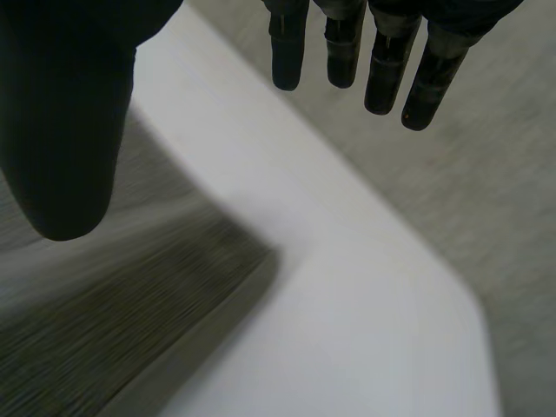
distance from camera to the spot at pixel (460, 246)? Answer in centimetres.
58.5

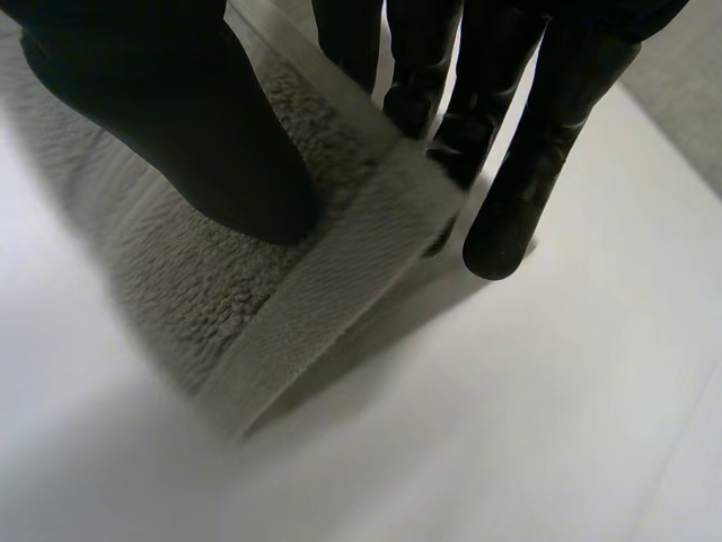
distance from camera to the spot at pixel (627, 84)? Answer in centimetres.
59.9

